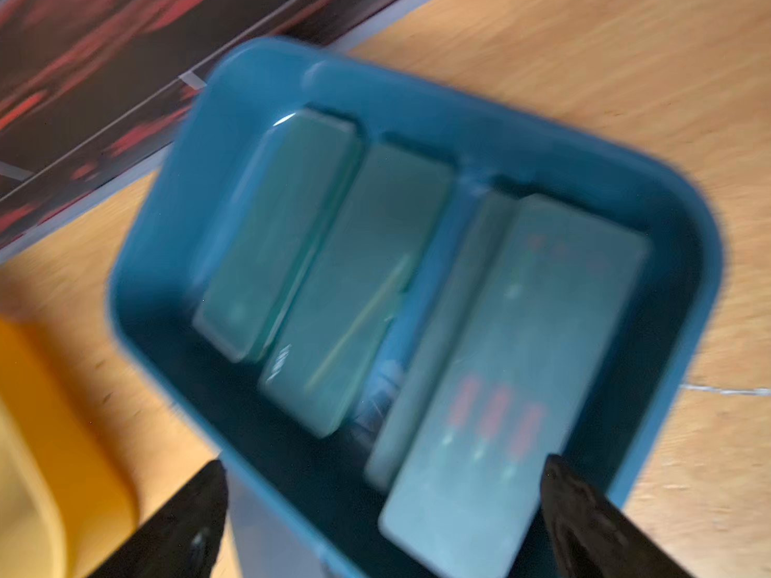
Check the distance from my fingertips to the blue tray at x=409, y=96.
Around 20.5 cm, I'd say.

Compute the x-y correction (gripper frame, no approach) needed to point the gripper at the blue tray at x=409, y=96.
Shift 1.5 cm to the right and 8.5 cm up.

